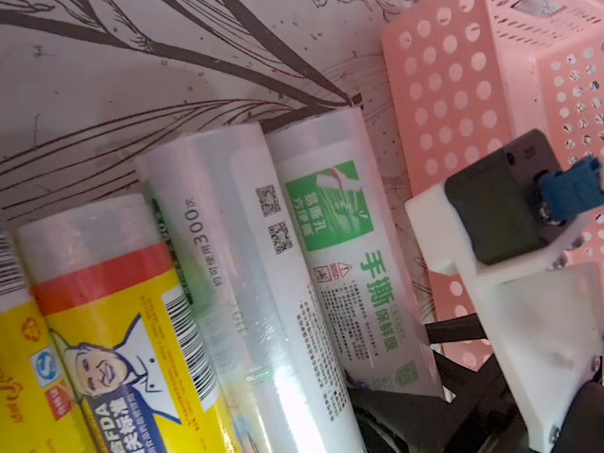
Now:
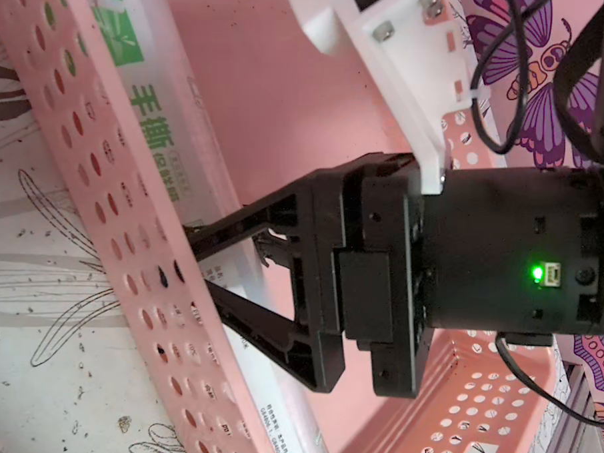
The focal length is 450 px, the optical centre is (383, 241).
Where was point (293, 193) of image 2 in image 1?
moved
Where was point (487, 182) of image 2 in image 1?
moved
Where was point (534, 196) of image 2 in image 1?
moved
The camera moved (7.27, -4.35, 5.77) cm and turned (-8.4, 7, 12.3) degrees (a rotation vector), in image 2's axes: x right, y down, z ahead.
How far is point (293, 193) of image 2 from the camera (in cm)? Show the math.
In image 1: it moved, so can't triangulate
Depth ≈ 14.3 cm
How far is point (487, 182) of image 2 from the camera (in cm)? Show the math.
In image 1: it moved, so can't triangulate
Depth ≈ 14.8 cm
